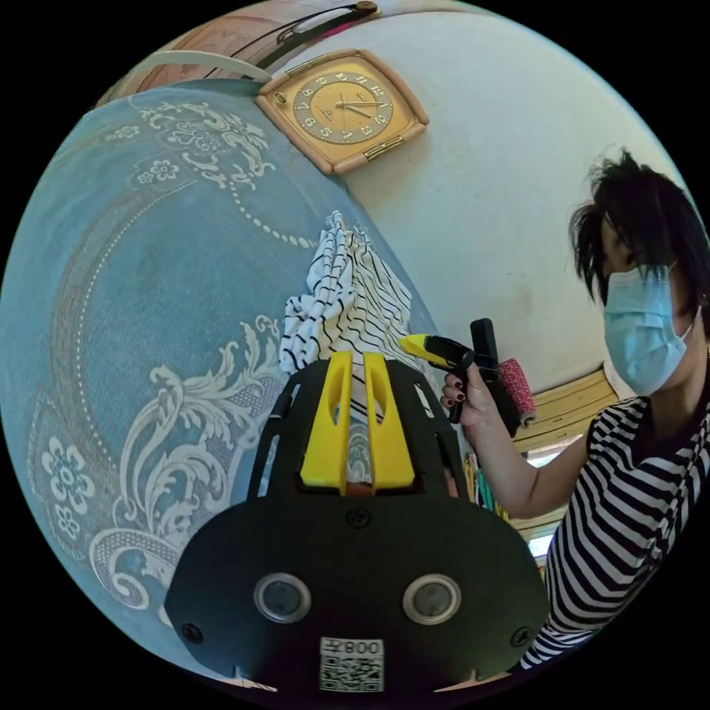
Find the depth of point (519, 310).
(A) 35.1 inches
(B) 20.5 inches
A

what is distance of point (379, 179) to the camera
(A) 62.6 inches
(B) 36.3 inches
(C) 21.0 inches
C

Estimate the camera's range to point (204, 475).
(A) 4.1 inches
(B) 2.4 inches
A

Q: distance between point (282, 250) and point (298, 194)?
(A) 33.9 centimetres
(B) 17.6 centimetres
B

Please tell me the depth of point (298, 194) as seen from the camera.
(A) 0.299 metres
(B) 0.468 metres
A

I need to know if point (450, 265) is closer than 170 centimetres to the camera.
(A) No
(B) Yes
B

